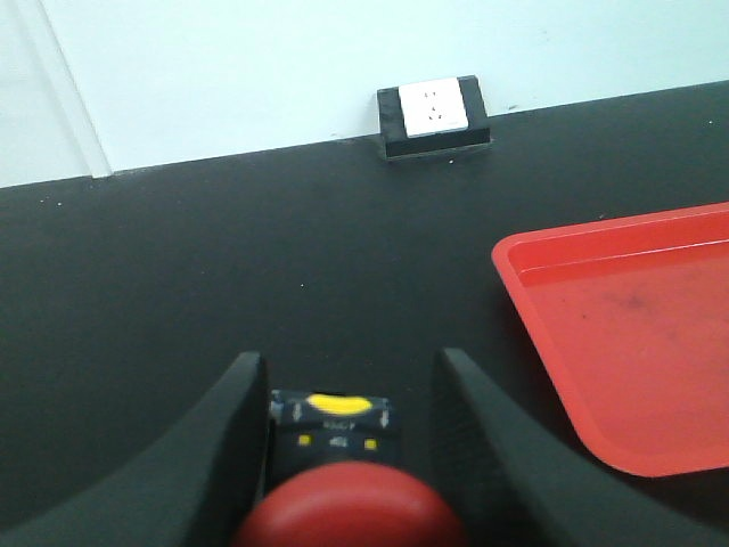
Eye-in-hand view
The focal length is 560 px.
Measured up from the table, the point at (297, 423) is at 27.0 centimetres.
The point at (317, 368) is 0.0 centimetres above the table.
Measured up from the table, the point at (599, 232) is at 3.2 centimetres.
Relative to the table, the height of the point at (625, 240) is 2.0 centimetres.
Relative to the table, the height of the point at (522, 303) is 3.3 centimetres.
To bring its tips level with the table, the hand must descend 26.2 centimetres.
